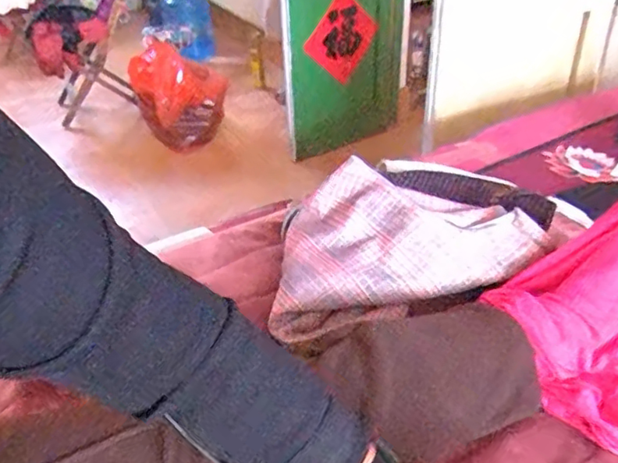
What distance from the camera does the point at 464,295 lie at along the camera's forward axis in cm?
68.2

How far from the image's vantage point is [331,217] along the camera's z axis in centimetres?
79.5

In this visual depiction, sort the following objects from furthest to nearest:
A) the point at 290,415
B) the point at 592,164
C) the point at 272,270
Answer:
the point at 592,164, the point at 272,270, the point at 290,415

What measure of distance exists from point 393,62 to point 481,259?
1.90 m

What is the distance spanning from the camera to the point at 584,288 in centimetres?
62.6

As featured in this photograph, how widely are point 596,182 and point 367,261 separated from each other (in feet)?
1.86

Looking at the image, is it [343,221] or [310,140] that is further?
[310,140]

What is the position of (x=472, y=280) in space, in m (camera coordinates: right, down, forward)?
(0.194, 0.058, 0.694)

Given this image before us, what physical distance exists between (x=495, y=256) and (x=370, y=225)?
0.16 meters

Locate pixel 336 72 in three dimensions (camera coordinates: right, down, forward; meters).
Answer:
(0.114, -0.654, 2.393)

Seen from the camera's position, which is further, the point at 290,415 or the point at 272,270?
the point at 272,270

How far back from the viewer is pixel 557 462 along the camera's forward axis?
21.78 inches

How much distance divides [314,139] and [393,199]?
172.8 cm

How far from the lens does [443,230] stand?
0.72 m

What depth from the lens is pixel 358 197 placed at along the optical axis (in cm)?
77.7

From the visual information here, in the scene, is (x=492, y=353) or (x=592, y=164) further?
(x=592, y=164)

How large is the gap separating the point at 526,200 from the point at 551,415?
0.35m

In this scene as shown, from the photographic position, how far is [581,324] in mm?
611

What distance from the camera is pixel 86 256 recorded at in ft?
0.90

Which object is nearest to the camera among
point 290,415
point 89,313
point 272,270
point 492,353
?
point 89,313

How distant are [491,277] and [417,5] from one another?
229.9 cm

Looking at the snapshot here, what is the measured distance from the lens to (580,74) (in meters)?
1.78

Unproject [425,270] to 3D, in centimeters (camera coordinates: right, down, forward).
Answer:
(13.9, 4.6, 69.7)
